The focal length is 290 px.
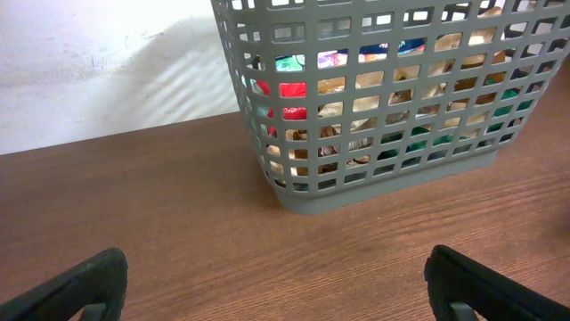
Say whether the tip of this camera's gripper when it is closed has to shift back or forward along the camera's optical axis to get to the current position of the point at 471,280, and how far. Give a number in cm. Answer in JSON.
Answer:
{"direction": "back", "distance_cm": 2.2}

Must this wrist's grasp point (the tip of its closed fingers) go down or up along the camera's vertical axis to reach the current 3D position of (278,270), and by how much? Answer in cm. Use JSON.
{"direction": "down", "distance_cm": 7.6}

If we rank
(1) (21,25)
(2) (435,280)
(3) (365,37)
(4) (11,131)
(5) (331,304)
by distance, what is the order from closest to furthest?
(2) (435,280) < (3) (365,37) < (5) (331,304) < (1) (21,25) < (4) (11,131)

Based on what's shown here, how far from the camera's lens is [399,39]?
8.92 inches

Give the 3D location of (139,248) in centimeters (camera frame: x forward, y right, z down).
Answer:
(32.5, -16.6, 9.8)

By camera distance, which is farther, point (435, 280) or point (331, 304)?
point (331, 304)

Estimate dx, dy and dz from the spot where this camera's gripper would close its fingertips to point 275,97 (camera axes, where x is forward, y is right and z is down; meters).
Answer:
(0.149, -0.008, -0.088)

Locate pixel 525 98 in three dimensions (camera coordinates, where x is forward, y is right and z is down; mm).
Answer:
(326, 272, -72)

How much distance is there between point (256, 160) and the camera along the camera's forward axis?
457mm

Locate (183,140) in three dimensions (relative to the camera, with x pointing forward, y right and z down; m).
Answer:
(0.529, -0.188, -0.038)

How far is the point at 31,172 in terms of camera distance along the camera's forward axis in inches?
18.63

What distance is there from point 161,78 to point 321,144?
396 mm

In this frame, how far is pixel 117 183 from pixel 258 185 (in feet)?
0.710

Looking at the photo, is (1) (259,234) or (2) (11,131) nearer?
(1) (259,234)

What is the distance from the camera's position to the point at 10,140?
20.40 inches

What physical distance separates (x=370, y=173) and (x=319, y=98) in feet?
0.420

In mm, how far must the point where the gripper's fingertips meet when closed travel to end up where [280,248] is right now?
225

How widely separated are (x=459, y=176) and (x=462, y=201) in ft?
0.174

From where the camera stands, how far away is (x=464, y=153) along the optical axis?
0.360 meters

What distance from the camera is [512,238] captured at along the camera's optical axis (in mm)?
300

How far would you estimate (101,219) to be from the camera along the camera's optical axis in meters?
0.369

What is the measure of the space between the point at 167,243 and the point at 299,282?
0.157m

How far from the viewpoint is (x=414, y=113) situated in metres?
0.285

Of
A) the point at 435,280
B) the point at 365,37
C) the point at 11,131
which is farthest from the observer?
the point at 11,131

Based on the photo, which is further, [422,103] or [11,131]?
[11,131]

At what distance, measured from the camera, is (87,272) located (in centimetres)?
7.4

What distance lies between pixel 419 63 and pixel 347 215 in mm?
182
